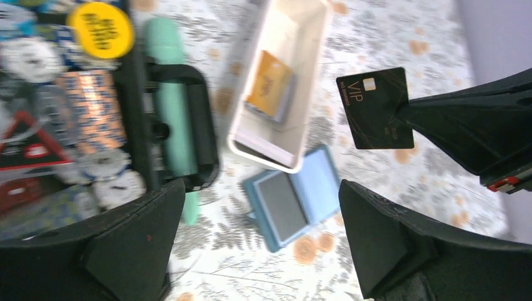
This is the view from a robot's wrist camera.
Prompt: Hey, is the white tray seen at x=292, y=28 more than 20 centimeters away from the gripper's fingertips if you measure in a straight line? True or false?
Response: True

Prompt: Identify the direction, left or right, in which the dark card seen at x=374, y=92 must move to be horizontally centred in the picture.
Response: Left

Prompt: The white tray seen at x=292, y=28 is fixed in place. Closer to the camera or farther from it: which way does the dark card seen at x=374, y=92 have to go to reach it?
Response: Farther

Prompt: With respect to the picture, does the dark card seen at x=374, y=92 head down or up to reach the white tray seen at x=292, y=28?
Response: Up

